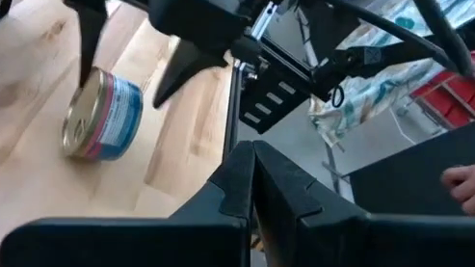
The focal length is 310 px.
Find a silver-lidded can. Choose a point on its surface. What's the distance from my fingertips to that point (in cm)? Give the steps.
Where the fingertips would meet: at (255, 156), depth ≈ 11.0 cm
Silver-lidded can: at (103, 117), depth ≈ 26.0 cm
Ahead = object depth − fingertip depth = 26.0 − 11.0 = 15.0 cm
Right of the fingertips ≈ -11.3 cm
Down from the fingertips ≈ -0.7 cm
Straight-line distance = √(ahead² + right² + down²) = √(15.0² + (-11.3)² + (-0.7)²) = 18.8 cm
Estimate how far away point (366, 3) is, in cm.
304.9
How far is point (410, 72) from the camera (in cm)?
223.4
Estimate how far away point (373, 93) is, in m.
2.383
